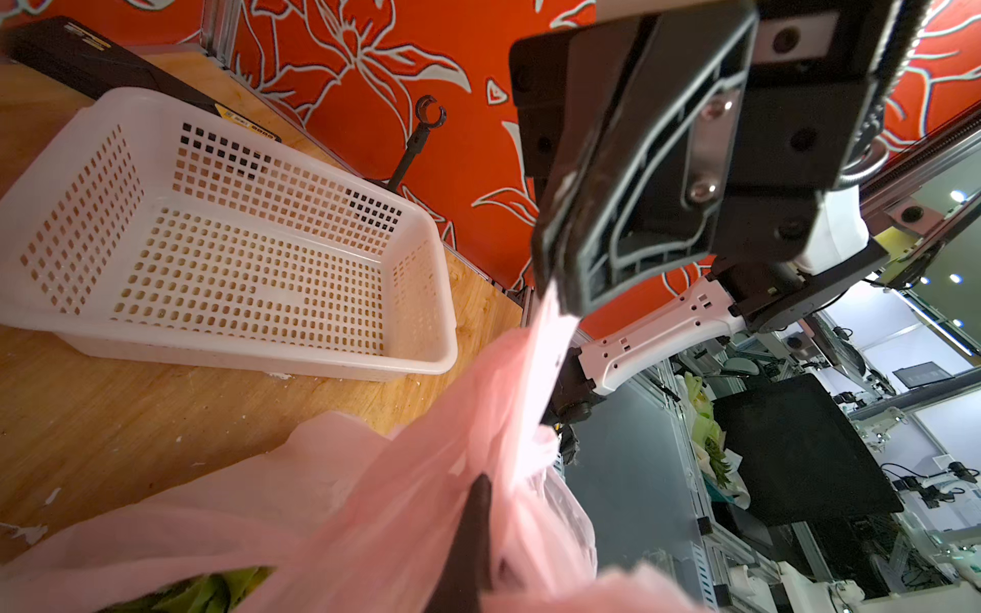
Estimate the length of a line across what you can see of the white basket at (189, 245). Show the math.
Physical span ≈ 25.2 cm
Edges: (220, 366), (241, 128)
Apparent span = sqrt((241 - 220)^2 + (366 - 128)^2) = 239 px
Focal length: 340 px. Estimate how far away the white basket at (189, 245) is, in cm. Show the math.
Depth = focal length * physical span / apparent span = 340 * 25.2 / 239 = 35.8 cm
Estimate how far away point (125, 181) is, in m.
0.34
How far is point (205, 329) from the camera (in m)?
0.35
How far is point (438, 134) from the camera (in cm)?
66.0
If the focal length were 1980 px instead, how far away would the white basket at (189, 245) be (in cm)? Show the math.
Depth = focal length * physical span / apparent span = 1980 * 25.2 / 239 = 208.8 cm
